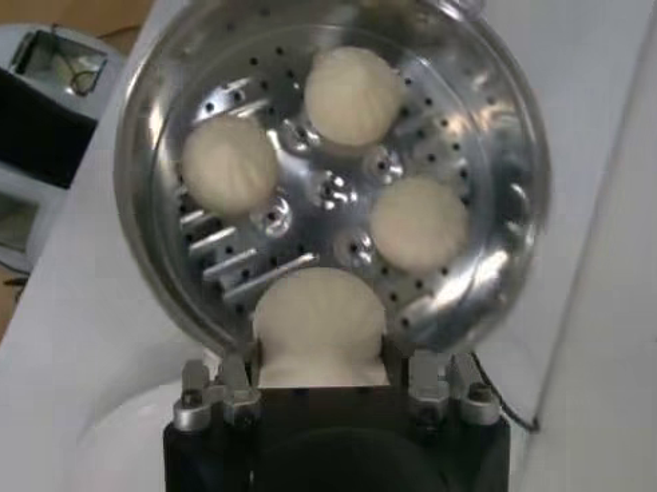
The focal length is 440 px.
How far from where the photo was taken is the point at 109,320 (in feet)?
1.558

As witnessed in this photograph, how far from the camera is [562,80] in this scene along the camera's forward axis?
0.572 meters

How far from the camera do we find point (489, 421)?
14.8cm

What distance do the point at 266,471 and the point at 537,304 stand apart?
0.489 metres

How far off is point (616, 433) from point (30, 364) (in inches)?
26.49

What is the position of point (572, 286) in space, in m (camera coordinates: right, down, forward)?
(0.294, 0.049, 0.541)

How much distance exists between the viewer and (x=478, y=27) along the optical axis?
1.065ft

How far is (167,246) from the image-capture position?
1.095 ft

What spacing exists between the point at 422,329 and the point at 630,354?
0.356 metres

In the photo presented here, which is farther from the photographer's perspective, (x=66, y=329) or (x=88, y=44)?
(x=88, y=44)

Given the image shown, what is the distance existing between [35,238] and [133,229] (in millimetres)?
889

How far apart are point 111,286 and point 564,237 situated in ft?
1.760

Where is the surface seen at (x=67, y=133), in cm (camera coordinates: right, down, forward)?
(-56.7, -24.5, 93.3)

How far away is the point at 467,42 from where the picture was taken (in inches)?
13.16

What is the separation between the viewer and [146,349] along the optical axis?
47.6 cm

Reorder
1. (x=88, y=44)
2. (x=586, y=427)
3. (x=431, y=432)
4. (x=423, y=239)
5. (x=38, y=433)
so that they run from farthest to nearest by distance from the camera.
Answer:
(x=88, y=44)
(x=586, y=427)
(x=38, y=433)
(x=423, y=239)
(x=431, y=432)

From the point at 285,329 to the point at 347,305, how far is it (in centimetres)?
3.5

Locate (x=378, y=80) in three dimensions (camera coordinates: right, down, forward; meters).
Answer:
(0.037, -0.124, 0.333)

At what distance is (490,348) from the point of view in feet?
1.711

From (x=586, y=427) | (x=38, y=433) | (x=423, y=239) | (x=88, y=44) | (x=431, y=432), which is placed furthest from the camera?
(x=88, y=44)

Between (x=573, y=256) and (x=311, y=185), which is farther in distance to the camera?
(x=573, y=256)

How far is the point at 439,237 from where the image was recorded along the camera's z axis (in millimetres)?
326

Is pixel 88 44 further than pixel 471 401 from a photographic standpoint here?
Yes
